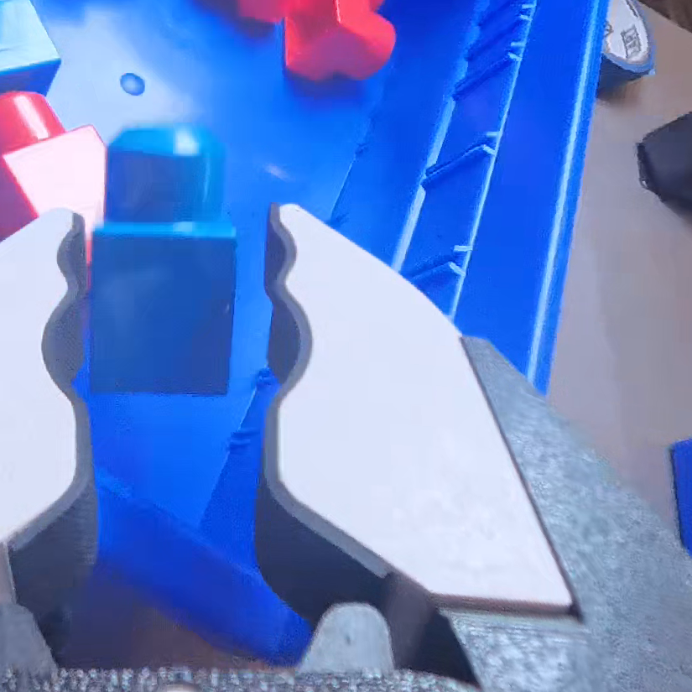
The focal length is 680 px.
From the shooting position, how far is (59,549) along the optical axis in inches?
2.72

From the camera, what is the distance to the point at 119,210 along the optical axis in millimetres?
126

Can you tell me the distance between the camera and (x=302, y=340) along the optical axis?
0.096 metres

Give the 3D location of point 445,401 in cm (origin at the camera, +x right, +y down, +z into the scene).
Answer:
(1.1, 0.6, 9.0)

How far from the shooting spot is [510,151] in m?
0.206

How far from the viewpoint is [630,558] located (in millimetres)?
78

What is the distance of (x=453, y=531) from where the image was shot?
7.6 centimetres

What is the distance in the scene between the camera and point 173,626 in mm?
195

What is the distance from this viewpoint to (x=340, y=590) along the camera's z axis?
0.074 meters

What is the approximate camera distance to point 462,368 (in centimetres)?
9.6
